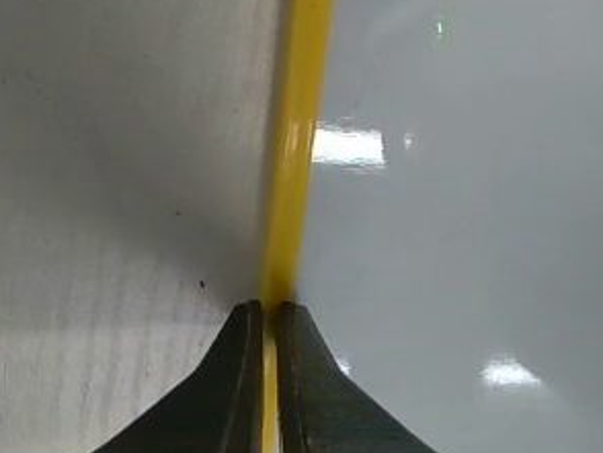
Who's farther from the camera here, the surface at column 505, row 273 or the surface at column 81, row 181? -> the surface at column 505, row 273
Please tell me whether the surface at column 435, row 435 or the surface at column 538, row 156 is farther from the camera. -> the surface at column 435, row 435
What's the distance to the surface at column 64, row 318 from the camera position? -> roughly 14.5 centimetres
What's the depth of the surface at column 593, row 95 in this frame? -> roughly 14.5 centimetres
